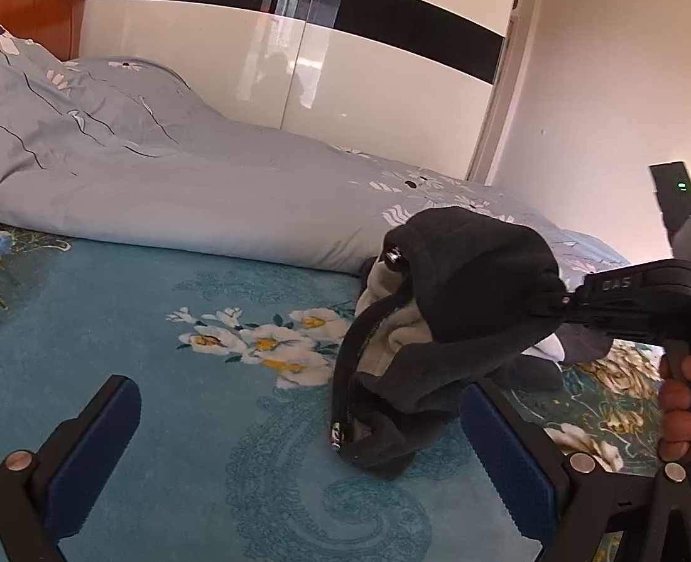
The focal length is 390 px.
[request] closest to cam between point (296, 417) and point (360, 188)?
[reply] point (296, 417)
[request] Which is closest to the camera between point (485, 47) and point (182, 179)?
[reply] point (182, 179)
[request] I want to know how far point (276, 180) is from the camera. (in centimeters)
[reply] 75.3 cm
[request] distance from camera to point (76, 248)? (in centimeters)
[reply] 44.5 cm
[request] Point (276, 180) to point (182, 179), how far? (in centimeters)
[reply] 19.7 cm
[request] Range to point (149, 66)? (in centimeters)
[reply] 111.9 cm
